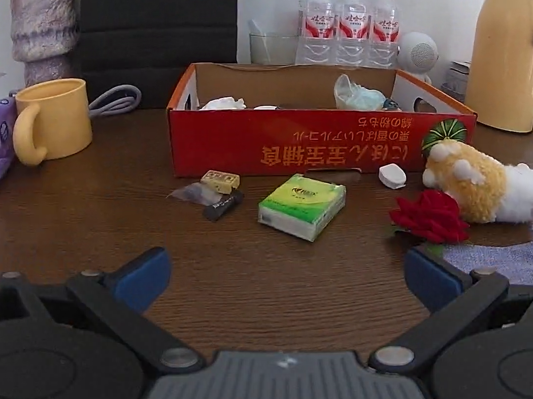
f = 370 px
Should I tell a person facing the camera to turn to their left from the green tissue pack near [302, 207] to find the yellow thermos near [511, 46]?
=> yes
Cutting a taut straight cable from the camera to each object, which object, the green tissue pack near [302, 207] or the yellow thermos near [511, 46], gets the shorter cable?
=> the green tissue pack
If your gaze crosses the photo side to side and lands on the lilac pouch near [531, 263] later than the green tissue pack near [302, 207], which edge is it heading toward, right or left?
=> right
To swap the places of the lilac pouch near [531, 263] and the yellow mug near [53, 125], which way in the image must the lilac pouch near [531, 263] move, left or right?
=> left
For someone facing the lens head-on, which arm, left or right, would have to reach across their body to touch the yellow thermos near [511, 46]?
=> right
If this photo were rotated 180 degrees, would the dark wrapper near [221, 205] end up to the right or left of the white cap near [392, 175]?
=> right
